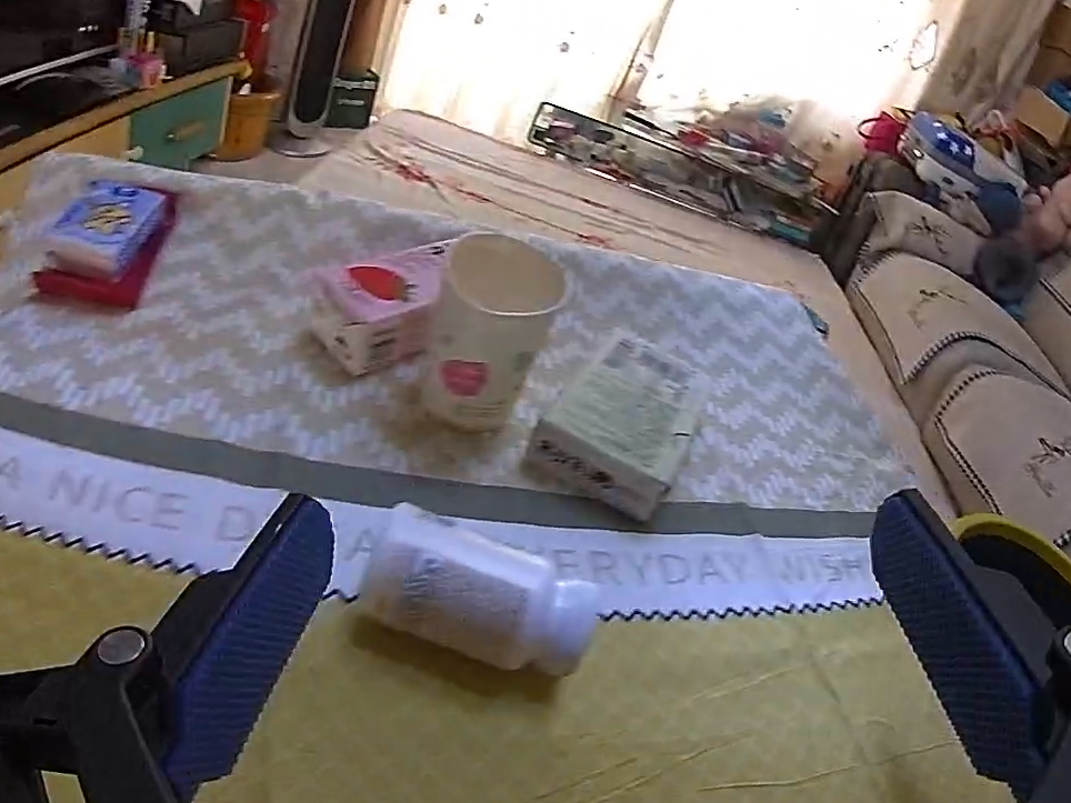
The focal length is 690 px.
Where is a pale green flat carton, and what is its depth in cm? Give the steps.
Pixel: (618, 431)
Edges: (563, 387), (685, 458)
Span in pixels = √((685 − 563)² + (458 − 387)²) = 141 px
Real span ≈ 7.4 cm
Depth = focal length × real span / span in pixels = 690 × 7.4 / 141 = 36.2 cm
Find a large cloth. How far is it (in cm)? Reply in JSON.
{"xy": [490, 786], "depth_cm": 19.7}
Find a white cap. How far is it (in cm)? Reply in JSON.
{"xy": [567, 629], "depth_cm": 22.7}
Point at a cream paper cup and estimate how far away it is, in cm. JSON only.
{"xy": [490, 342], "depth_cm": 31.7}
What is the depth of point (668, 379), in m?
0.407
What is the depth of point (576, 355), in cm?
44.7
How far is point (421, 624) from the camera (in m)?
0.221
